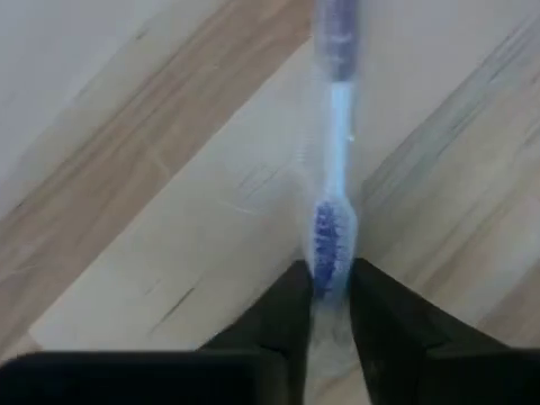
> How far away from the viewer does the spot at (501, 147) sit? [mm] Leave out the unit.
99
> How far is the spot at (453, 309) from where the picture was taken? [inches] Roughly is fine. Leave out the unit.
4
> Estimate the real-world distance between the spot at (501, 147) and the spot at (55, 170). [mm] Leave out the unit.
136
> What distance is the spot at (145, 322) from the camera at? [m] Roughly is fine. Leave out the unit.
0.12
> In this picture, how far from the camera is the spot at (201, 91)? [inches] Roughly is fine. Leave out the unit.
4
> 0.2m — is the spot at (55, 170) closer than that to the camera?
yes
